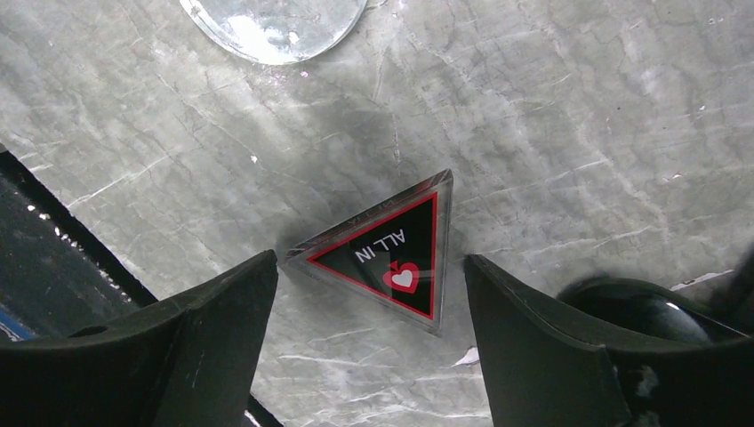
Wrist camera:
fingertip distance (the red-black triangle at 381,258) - 0.005 m
